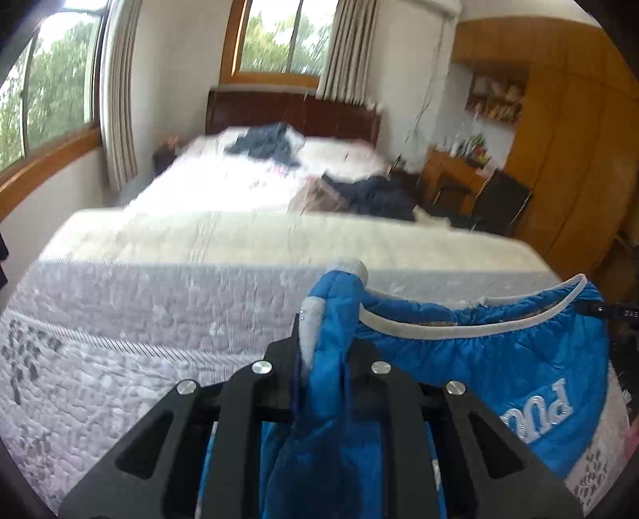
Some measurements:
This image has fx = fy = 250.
How far is the spot at pixel (434, 123) away from the spot at pixel (266, 70), in cm?
Answer:
198 cm
What's the z-distance of the spot at pixel (402, 161) from the camera, in cm?
Answer:
250 cm
600 cm: is the spot at pixel (448, 147) farther than that from the camera?
Answer:
no
